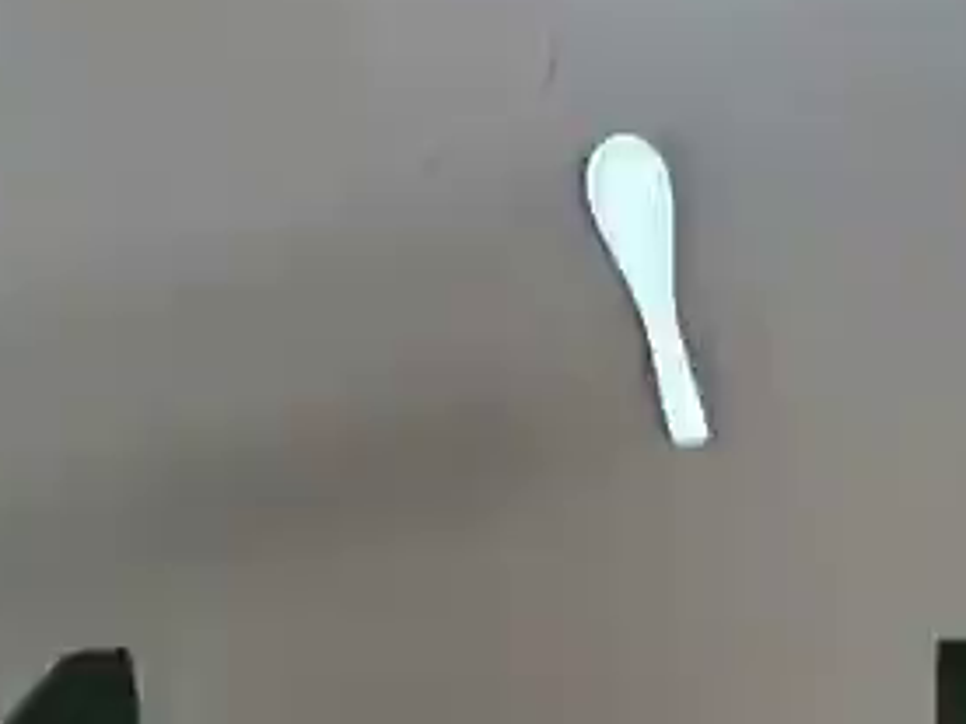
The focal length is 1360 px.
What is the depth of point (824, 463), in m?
0.63
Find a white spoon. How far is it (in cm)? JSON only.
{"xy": [631, 190], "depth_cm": 60.2}
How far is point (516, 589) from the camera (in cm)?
63.4
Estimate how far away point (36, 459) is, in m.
0.62
